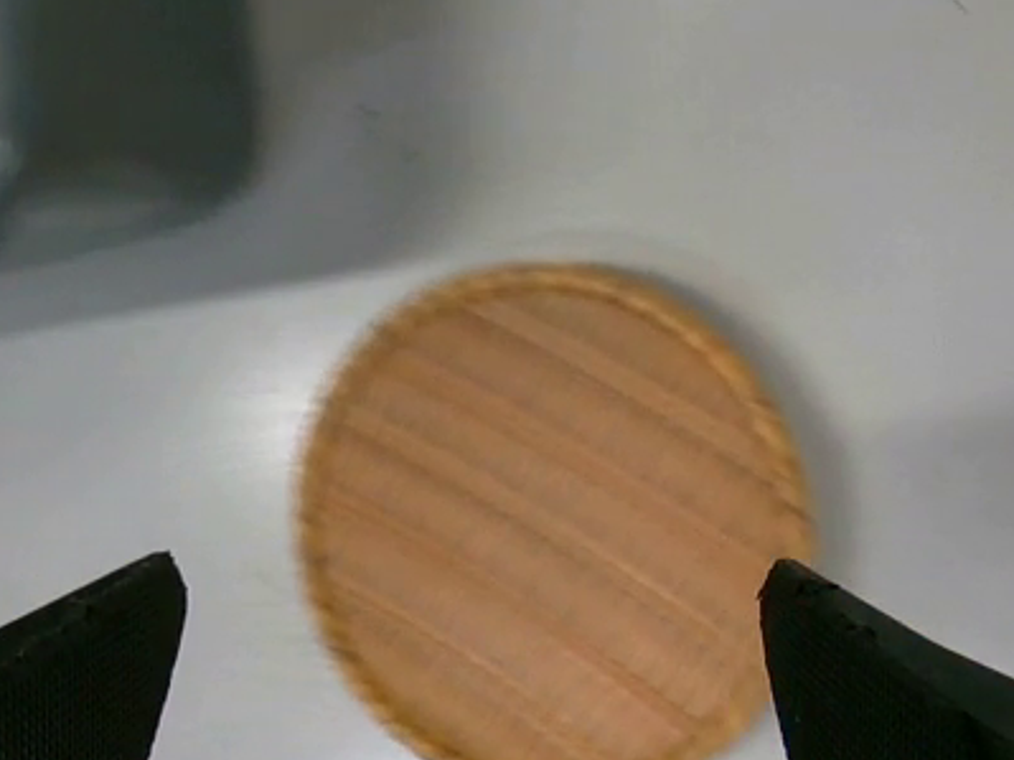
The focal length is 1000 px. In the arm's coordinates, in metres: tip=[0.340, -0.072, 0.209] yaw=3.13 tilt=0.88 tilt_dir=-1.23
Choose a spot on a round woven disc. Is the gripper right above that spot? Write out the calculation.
Round woven disc: pixel (550, 507)
Going straight down, the gripper lands at: (716, 481)
Offset right in the image ~ -0.057 m
Offset up in the image ~ -0.011 m
Image right, in the arm's axes = (cos(yaw), sin(yaw)) = (cos(3.13), sin(3.13)) = (-1.000, 0.012)
Image up, in the arm's axes = (-sin(yaw), cos(yaw)) = (-0.012, -1.000)
Move = offset right * image right + offset up * image up = -0.057 * (-1.000, 0.012) + (-0.011) * (-0.012, -1.000) = (0.057, 0.010) m
Target = tip + move = (0.340, -0.072) + (0.057, 0.010) = (0.397, -0.062) m
Distance to move = sqrt(0.057**2 + 0.010**2) = 0.058 m
Lined up (within 0.02 m)? 0.058 >= 0.02, so no
